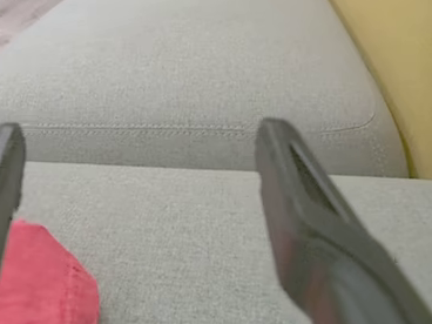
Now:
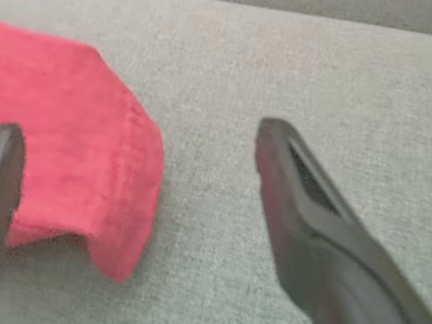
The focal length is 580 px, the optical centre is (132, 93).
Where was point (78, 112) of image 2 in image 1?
[33, 273]
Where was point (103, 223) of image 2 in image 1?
out of view
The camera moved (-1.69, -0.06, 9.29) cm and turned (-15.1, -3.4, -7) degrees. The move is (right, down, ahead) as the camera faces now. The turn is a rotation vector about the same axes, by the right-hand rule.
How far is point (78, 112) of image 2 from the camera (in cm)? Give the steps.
Same point in image 1: (33, 273)
Lens distortion: small
Corrected for the turn = (33, 273) rotated by (15.1, 3.4, 7) degrees = (61, 104)
Parallax in x = 61 - 78 = -17 px
Pixels from centre = 61 - 132 = -71 px
Depth = (focal length · move right - pixels from centre · move ahead) / parallax = (580 · (-1.69) - (-71) · 9.29) / (-17) = (-980.2 - (-659.59)) / (-17) = -320.61 / (-17) = 18.9 cm
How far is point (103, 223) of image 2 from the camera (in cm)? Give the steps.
Same point in image 1: out of view, so can't triangulate
Depth by eye ≈ 16.4 cm
